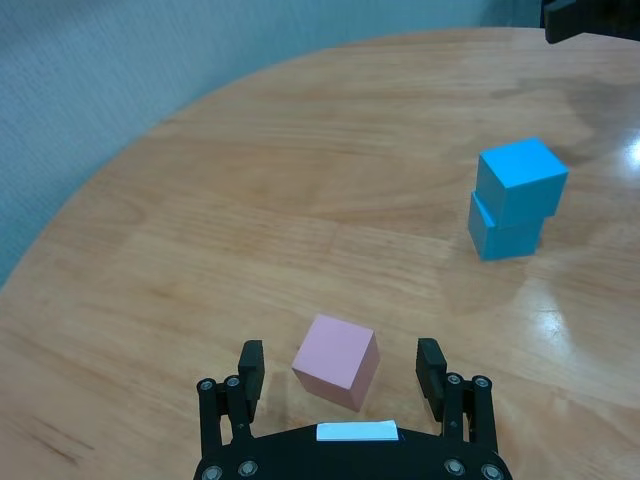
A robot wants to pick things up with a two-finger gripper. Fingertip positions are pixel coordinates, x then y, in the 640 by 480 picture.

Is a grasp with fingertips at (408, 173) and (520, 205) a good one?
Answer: No

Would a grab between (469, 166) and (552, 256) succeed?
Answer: Yes

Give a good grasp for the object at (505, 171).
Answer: [[461, 214], [566, 196]]

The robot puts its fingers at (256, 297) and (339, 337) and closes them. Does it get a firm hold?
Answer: No

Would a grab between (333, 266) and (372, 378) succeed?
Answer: No

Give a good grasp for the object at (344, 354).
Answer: [[291, 348], [398, 390]]

